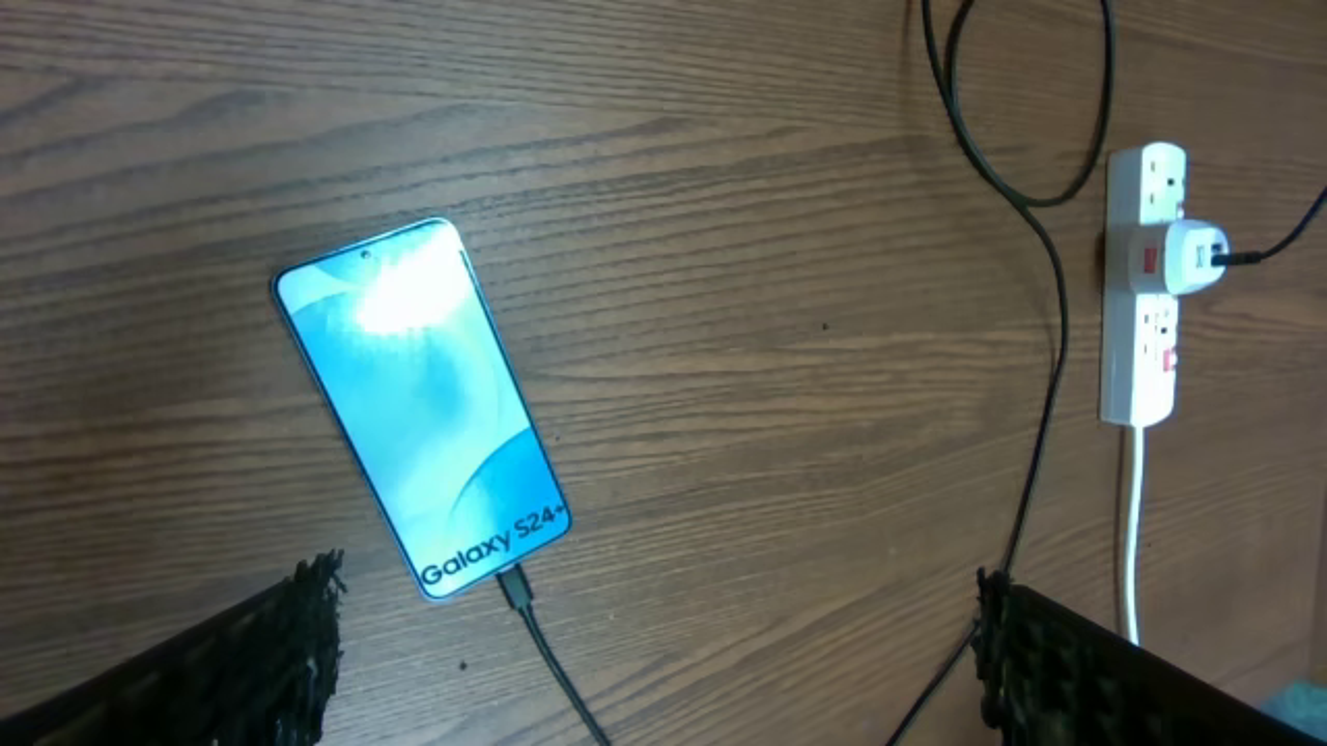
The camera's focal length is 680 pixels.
Prompt: need width of the phone at pixel (384, 309)
a: 74 millimetres
b: 147 millimetres
Response: a

Prompt: Along its longest axis, how long is the phone at pixel (384, 309)?
a: 155 millimetres
b: 356 millimetres
c: 235 millimetres
Response: a

